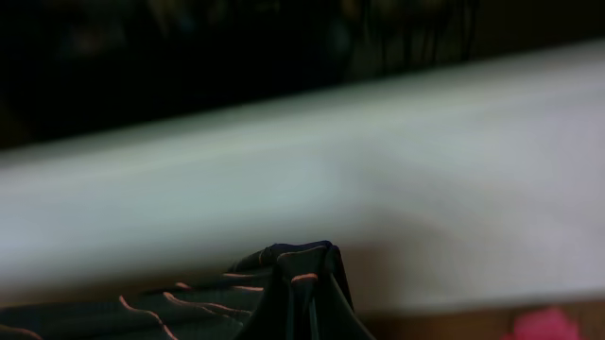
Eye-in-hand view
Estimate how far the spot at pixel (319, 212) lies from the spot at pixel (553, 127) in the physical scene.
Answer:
It comes to 246 millimetres.
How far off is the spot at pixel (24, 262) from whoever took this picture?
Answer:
The spot at pixel (24, 262) sits about 417 millimetres away.
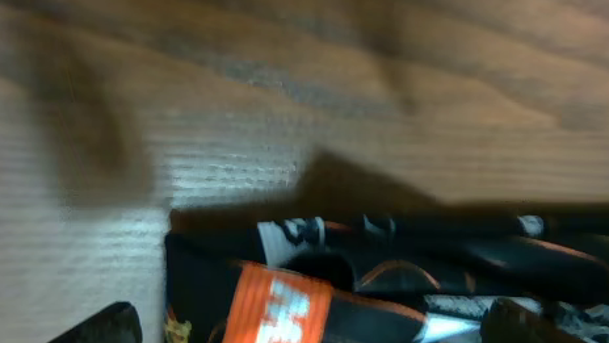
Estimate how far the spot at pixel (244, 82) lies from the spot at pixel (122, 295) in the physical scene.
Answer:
It comes to 77 millimetres.
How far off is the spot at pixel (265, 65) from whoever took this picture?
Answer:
The spot at pixel (265, 65) sits about 118 millimetres away.
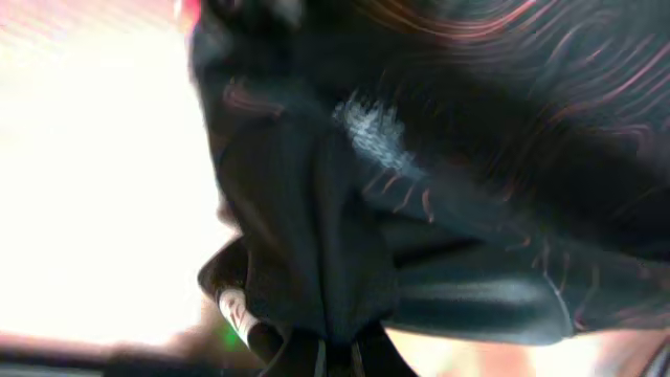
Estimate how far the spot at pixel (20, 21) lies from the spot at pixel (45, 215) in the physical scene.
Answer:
It comes to 112 millimetres.
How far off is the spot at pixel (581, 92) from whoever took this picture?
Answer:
The spot at pixel (581, 92) sits about 269 millimetres away.
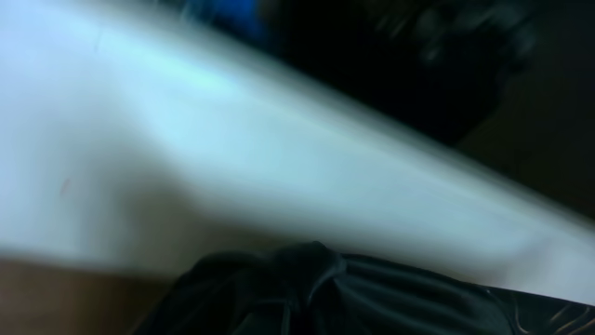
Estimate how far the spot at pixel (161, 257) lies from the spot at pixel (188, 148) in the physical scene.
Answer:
It comes to 219 millimetres.
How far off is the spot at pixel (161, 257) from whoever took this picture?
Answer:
The spot at pixel (161, 257) sits about 454 millimetres away.
